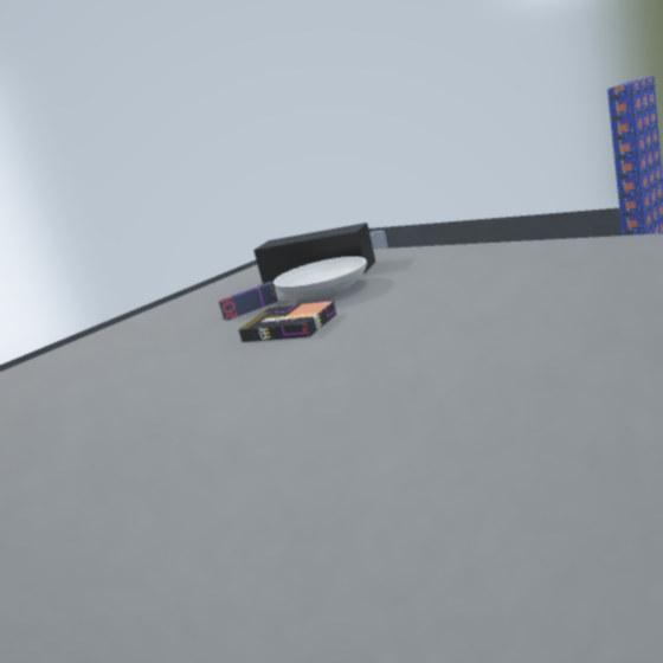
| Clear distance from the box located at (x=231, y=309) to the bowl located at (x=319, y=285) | 0.005 metres |
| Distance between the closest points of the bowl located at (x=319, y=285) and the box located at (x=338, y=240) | 0.014 metres |
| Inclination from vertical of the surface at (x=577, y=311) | 90 deg |
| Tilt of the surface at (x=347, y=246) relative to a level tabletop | 90 deg |
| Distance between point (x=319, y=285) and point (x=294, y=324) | 0.079 metres |
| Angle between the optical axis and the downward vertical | 73 deg |
